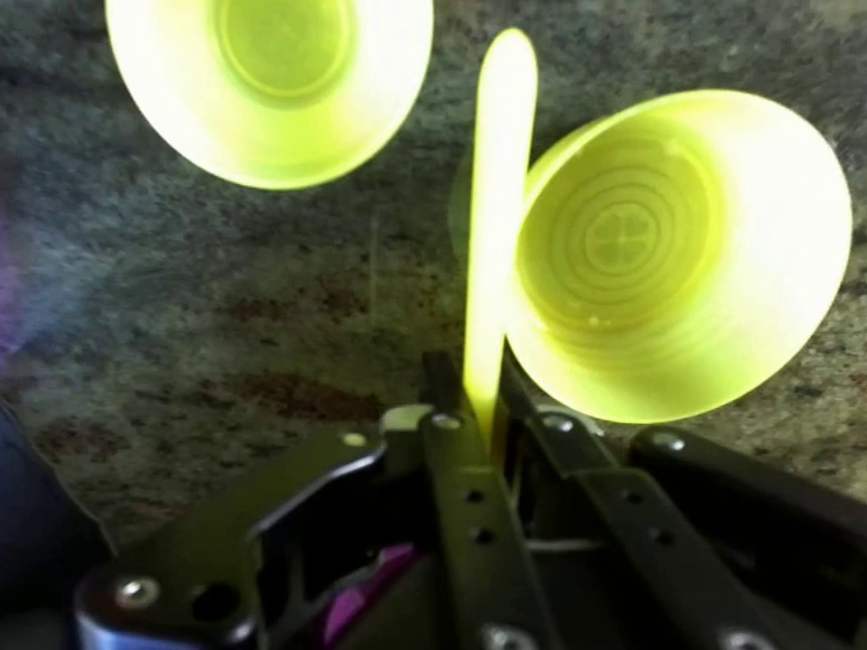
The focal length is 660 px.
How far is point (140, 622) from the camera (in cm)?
8.0
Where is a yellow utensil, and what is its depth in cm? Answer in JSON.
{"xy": [506, 91], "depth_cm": 12.0}
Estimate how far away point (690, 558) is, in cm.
8.3
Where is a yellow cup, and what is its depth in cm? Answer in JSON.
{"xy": [274, 82], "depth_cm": 24.0}
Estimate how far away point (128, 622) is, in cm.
7.9
